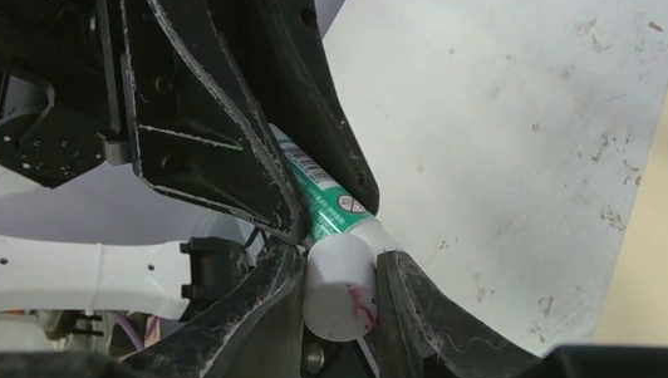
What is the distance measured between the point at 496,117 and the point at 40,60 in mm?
353

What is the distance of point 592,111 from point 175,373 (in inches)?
16.04

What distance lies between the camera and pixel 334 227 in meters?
0.161

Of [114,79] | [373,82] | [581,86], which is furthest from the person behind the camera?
[373,82]

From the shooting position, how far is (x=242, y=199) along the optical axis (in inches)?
7.35

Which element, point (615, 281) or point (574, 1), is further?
point (574, 1)

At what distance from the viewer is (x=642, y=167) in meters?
0.365

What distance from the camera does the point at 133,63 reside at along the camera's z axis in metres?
0.193

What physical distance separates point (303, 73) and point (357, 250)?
7.9 centimetres

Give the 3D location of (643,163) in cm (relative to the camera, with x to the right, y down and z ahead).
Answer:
(21.3, -1.7, 36.6)

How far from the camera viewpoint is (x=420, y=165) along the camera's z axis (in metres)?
0.537

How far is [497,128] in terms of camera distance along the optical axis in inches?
18.55

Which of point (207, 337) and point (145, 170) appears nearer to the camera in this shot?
point (207, 337)

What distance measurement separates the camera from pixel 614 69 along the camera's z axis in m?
0.397

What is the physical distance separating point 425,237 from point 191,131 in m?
0.346

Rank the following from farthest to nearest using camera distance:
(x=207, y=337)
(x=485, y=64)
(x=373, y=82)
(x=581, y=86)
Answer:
1. (x=373, y=82)
2. (x=485, y=64)
3. (x=581, y=86)
4. (x=207, y=337)

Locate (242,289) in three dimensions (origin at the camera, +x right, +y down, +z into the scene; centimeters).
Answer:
(-1.8, 2.0, 10.8)

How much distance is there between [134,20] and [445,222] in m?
0.361

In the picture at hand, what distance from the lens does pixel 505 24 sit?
490 millimetres

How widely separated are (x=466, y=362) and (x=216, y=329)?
0.129ft

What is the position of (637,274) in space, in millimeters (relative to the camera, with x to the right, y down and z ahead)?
(201, 57, 353)

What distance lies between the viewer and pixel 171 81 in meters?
0.201

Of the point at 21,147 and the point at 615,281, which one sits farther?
the point at 615,281
